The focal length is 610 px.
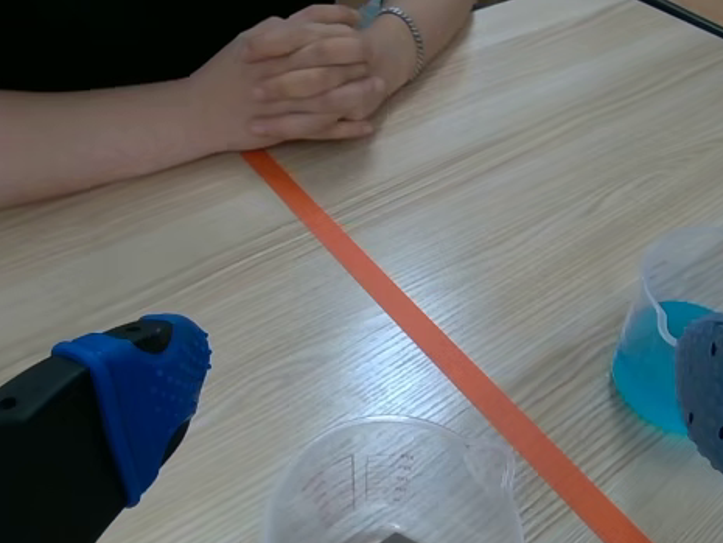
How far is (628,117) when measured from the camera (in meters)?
0.563

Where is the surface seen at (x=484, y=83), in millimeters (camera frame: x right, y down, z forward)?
(119, -182, 600)

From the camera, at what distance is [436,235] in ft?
1.476

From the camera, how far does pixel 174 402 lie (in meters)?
0.101

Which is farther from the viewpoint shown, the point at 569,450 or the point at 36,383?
the point at 569,450

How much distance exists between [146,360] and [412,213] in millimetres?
385

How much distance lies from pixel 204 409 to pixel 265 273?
0.363ft

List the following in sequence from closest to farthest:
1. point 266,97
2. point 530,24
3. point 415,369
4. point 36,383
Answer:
point 36,383
point 415,369
point 266,97
point 530,24

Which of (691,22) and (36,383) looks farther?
(691,22)

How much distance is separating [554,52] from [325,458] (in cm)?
54.9

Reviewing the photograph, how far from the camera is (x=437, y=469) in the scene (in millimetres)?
254

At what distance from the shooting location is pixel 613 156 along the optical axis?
52.0 centimetres

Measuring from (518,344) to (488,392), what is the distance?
4.3 centimetres

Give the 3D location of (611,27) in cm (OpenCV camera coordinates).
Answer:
(28.1, -27.4, 68.8)

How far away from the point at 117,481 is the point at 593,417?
30.7cm

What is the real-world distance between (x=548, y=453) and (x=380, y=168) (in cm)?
27.1

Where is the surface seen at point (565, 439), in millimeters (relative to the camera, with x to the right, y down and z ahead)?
(114, 94, 332)

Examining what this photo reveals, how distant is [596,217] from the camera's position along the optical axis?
465 mm

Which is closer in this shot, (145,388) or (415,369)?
(145,388)

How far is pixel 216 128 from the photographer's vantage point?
1.601ft

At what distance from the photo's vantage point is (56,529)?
0.079 meters

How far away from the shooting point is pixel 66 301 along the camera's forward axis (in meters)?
0.406

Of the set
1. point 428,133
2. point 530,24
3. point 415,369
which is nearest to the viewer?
point 415,369
